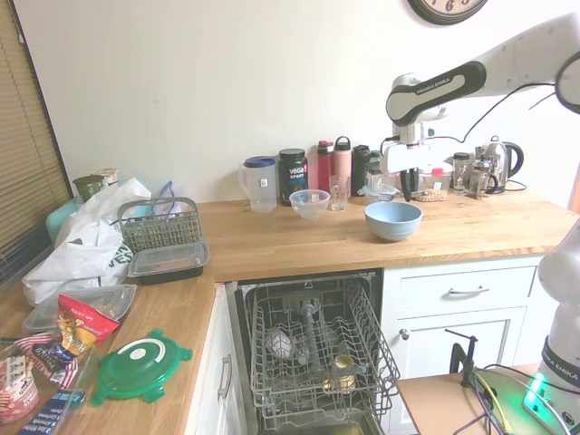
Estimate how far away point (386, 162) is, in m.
0.994
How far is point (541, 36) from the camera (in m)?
0.627
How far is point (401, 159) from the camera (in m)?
1.015
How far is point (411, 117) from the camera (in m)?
0.860
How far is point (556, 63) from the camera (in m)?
0.623
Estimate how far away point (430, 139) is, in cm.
104.0
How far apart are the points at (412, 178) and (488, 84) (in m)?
0.372
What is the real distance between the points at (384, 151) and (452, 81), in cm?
27.6
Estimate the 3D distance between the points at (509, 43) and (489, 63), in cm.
4.4
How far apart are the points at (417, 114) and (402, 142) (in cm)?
16.0
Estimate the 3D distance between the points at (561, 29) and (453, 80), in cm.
18.9
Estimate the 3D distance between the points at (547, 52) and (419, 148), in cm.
43.4
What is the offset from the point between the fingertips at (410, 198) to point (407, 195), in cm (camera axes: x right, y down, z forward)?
-1.1, -0.8, -0.9
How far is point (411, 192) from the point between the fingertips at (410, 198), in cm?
1.8
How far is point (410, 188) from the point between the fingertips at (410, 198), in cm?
3.5
